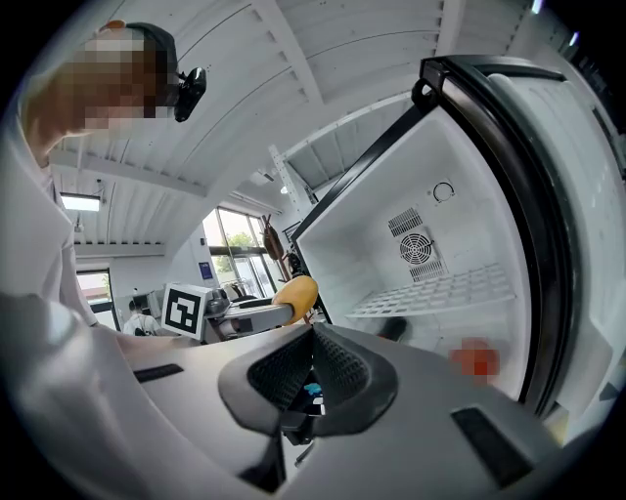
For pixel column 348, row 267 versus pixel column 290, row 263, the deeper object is pixel column 290, row 263.
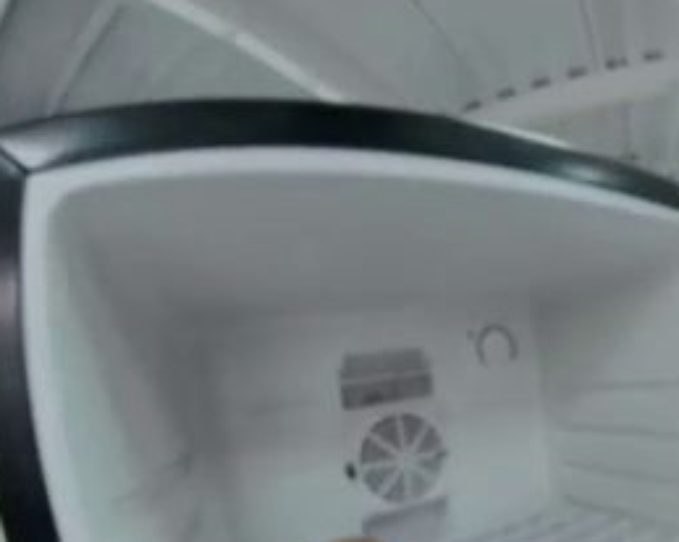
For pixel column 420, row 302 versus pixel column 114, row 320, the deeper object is pixel column 420, row 302.
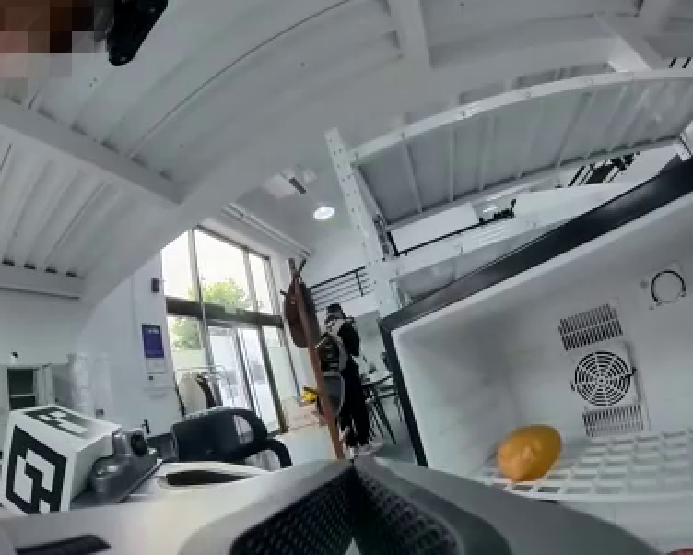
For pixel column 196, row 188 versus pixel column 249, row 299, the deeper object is pixel column 249, row 299.
